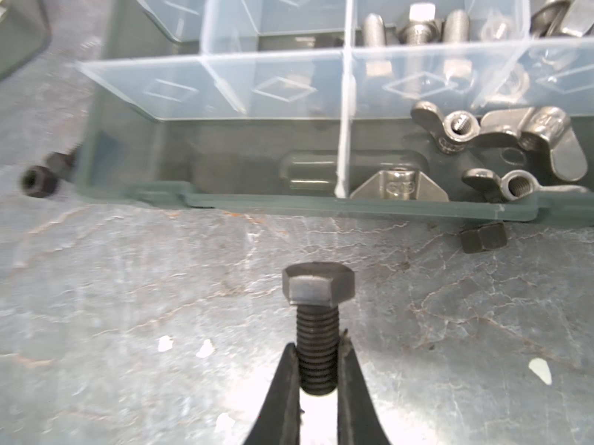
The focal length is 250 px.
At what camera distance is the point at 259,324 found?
0.163 metres

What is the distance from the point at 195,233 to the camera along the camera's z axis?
0.182 metres

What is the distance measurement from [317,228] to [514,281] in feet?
0.372

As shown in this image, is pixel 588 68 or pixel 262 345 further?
pixel 262 345

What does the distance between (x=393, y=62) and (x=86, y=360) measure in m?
0.258

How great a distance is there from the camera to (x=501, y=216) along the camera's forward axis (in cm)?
9.6

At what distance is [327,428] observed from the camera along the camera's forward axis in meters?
0.146

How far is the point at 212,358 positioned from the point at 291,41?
21.0 cm

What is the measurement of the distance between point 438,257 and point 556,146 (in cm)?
8.1

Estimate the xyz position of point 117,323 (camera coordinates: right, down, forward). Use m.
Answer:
(-0.123, 0.065, 0.188)

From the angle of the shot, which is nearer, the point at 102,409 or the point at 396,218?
the point at 396,218

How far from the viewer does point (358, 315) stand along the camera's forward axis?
14.9 centimetres

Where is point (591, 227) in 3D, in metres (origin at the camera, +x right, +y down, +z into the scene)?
(0.161, 0.003, 0.124)

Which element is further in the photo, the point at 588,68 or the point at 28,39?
the point at 28,39

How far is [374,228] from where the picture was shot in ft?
0.500

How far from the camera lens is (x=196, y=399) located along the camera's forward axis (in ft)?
0.548

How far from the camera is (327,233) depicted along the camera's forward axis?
15.9 cm

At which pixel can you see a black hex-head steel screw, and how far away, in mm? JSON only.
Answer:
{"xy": [318, 308], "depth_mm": 85}
